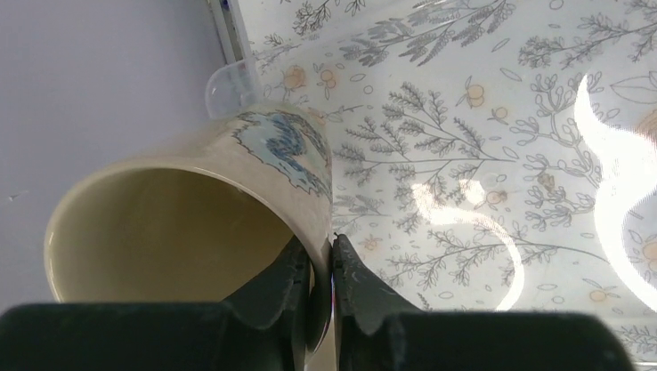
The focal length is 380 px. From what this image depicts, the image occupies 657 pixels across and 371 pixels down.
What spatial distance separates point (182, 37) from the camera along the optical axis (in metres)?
0.298

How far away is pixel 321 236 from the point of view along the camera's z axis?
123 millimetres

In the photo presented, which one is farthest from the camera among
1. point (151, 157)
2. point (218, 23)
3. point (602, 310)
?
point (218, 23)

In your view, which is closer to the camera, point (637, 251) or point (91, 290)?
point (91, 290)

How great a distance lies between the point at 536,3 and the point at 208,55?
0.785 feet

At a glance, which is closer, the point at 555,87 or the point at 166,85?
the point at 555,87

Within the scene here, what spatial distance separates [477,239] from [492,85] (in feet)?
0.336

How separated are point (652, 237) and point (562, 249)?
0.047m

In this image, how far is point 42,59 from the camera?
0.204 m

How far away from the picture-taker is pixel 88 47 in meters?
0.229

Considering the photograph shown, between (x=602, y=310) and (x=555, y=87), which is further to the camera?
(x=602, y=310)

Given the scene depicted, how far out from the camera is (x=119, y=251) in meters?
0.140

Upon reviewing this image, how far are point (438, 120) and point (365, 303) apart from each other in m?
0.198

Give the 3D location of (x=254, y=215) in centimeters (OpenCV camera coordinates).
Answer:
(-3.8, 1.6, 19.7)

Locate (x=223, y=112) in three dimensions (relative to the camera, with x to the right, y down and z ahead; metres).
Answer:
(-0.083, -0.057, 0.301)

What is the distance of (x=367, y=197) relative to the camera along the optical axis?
286mm

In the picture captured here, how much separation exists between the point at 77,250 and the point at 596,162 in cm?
26.3

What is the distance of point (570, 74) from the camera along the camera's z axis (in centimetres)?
21.9

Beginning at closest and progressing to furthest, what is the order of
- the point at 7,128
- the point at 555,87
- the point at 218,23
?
1. the point at 7,128
2. the point at 555,87
3. the point at 218,23

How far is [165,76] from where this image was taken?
0.277 m

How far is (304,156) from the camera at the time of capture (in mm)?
156

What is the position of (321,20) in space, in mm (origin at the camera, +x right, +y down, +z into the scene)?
(-5, -113, 265)

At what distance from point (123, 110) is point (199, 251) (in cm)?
12.9
